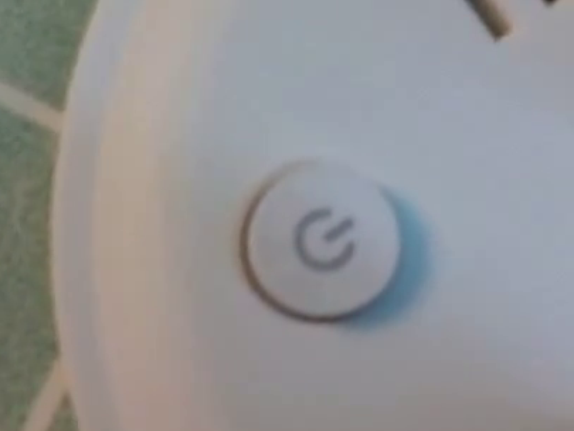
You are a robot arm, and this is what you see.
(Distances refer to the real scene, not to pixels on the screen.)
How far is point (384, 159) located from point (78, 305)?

Roughly 3.4 centimetres

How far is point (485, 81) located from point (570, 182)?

Roughly 1.3 centimetres

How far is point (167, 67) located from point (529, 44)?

Roughly 3.6 centimetres

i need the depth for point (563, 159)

Roughly 13.0 centimetres

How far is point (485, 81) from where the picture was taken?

Roughly 13.0 centimetres

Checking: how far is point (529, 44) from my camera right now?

Roughly 13.1 centimetres

